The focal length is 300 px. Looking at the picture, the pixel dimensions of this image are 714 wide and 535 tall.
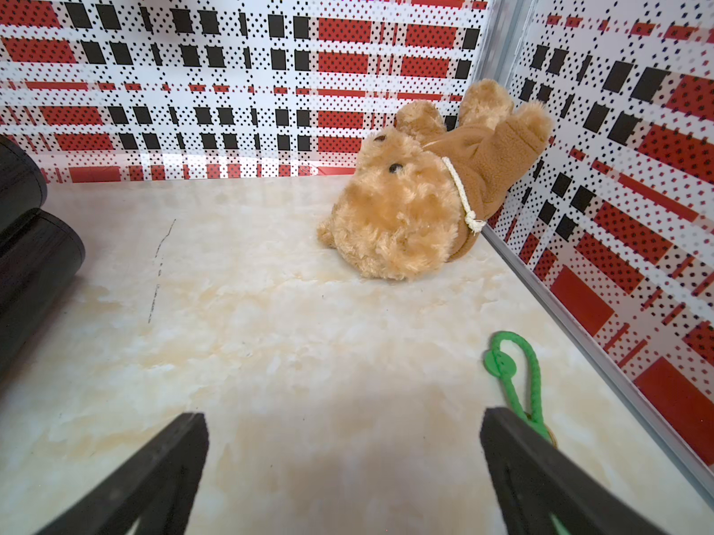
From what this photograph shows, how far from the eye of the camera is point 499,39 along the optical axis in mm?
389

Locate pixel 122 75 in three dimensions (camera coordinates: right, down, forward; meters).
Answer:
(-0.302, -0.231, 0.365)

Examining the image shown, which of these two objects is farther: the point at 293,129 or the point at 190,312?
the point at 293,129

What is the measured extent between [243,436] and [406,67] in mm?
453

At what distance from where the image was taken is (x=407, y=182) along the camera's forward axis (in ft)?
0.813

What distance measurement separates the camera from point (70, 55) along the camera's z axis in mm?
341

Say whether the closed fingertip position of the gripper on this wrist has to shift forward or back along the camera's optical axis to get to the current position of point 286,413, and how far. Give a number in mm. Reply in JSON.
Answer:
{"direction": "forward", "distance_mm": 105}

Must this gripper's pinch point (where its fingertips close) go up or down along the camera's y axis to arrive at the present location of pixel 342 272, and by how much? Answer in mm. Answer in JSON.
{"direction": "up", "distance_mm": 45}

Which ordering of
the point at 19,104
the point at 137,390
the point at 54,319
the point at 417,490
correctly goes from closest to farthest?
the point at 417,490 < the point at 137,390 < the point at 54,319 < the point at 19,104

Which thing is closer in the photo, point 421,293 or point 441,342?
point 441,342

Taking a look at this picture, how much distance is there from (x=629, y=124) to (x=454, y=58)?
24.0 cm

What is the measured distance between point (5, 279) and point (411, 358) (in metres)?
0.281

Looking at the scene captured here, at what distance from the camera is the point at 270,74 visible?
39.9 cm

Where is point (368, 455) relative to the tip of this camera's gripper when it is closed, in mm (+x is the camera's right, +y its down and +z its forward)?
(12, 59, 92)

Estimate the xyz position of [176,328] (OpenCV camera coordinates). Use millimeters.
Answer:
(-150, 47, 240)

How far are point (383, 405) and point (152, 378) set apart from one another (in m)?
0.166

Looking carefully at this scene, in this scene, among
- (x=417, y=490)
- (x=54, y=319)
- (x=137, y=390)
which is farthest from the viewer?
(x=54, y=319)

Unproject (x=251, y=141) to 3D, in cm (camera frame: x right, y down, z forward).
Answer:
(-16.3, -18.0, 44.8)

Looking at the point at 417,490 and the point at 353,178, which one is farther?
the point at 353,178

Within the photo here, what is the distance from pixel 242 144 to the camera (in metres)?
0.448

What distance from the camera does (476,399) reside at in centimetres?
22.4

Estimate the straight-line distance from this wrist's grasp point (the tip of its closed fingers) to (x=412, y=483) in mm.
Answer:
116

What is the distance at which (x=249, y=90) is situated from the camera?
0.405 m

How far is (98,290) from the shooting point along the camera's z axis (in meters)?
0.260

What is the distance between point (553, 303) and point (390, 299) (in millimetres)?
203

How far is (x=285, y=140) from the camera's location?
45.4 centimetres

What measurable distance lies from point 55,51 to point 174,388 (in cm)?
42.0
